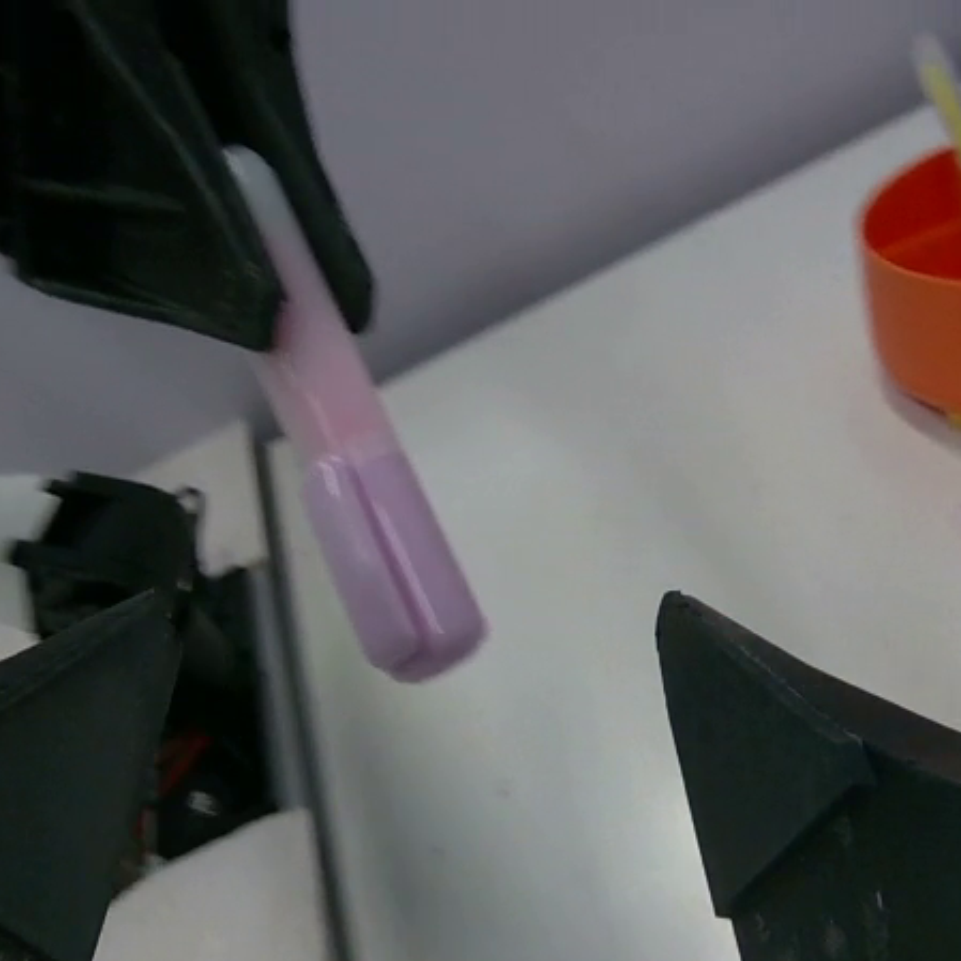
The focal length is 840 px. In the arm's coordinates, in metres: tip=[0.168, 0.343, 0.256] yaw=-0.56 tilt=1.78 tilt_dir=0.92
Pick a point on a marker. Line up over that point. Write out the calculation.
Marker: pixel (364, 493)
Spot straight below the gripper: (413, 615)
Error right in the picture ≈ -0.004 m
Error up in the picture ≈ 0.019 m
Picture right, in the arm's axes = (cos(yaw), sin(yaw)) = (cos(-0.56), sin(-0.56)) = (0.847, -0.531)
Picture up, in the arm's axes = (-sin(yaw), cos(yaw)) = (0.531, 0.847)
Move = error right × picture right + error up × picture up = -0.004 × (0.847, -0.531) + 0.019 × (0.531, 0.847) = (0.007, 0.018) m
New position = tip + move = (0.168, 0.343) + (0.007, 0.018) = (0.175, 0.361) m
Length of the move = √(0.007² + 0.018²) = 0.019 m
Lined up before moving (within 0.02 m)? 0.019 < 0.02, so yes
